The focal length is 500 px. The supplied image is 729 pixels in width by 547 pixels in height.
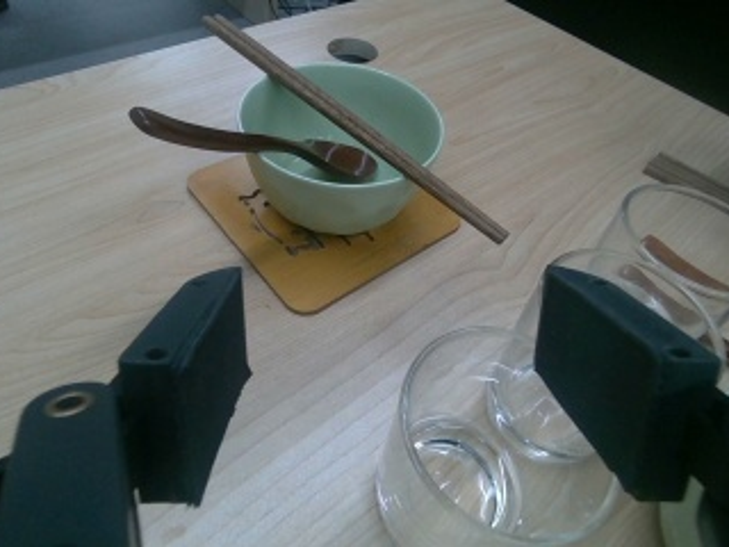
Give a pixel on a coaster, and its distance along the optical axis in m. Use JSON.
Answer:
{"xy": [315, 267], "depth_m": 0.296}

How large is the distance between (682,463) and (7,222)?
0.345 m

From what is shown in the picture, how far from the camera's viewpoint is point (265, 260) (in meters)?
0.294

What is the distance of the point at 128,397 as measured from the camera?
0.220ft

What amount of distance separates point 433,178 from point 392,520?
0.161 metres

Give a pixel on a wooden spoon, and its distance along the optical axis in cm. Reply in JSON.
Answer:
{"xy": [235, 140], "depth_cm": 23.6}

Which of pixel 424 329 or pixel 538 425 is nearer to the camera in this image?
pixel 538 425

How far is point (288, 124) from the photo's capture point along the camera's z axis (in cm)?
32.8

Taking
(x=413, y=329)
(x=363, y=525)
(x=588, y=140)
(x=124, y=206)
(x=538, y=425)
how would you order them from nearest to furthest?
1. (x=363, y=525)
2. (x=538, y=425)
3. (x=413, y=329)
4. (x=124, y=206)
5. (x=588, y=140)

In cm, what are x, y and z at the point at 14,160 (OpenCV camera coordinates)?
(-23.6, -7.6, 32.2)

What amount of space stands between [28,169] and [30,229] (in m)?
0.057

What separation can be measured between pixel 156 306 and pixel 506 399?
0.191 m

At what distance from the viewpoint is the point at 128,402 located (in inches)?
2.65

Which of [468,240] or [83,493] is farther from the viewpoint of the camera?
[468,240]

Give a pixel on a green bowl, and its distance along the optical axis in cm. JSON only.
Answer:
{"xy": [331, 206], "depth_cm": 26.5}

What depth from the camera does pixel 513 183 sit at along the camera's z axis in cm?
37.8

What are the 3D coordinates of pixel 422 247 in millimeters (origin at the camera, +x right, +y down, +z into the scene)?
(37, -17, 319)

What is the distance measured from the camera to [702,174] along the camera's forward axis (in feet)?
1.349

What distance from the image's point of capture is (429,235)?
326mm

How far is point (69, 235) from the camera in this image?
0.948 feet
